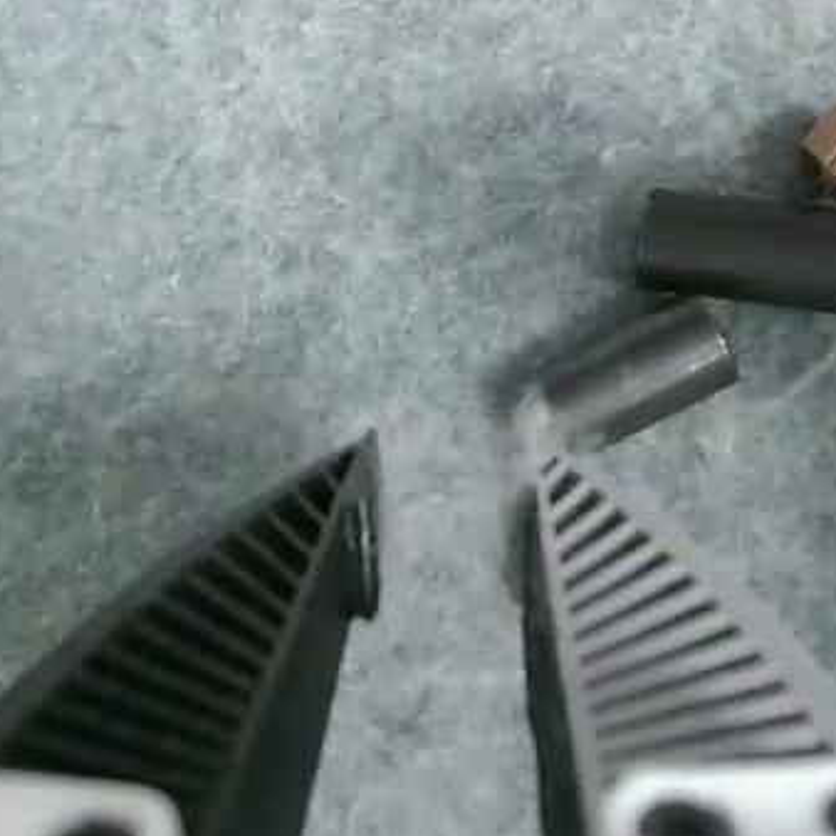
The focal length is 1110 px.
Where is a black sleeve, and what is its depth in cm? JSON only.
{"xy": [636, 377], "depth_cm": 18.0}
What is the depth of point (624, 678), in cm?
8.6
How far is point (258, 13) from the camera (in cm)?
23.7
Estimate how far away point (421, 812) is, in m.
0.181
